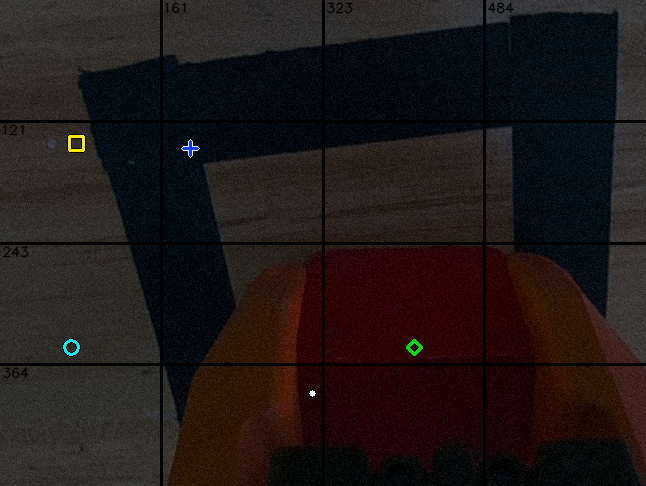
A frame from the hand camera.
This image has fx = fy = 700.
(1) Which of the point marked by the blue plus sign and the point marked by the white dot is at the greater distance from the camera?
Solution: The point marked by the blue plus sign
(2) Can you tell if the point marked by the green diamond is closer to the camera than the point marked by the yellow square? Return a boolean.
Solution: True
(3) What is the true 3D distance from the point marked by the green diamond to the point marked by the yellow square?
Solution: Around 80 millimeters
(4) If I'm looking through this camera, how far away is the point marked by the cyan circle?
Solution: Around 164 millimeters
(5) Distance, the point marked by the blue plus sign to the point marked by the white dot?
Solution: Around 56 millimeters
